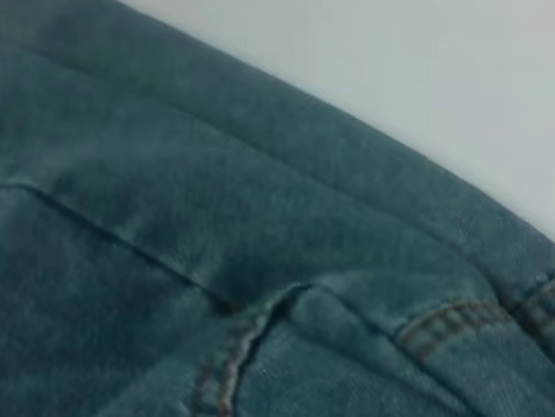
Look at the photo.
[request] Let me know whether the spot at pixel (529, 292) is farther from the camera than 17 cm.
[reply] Yep
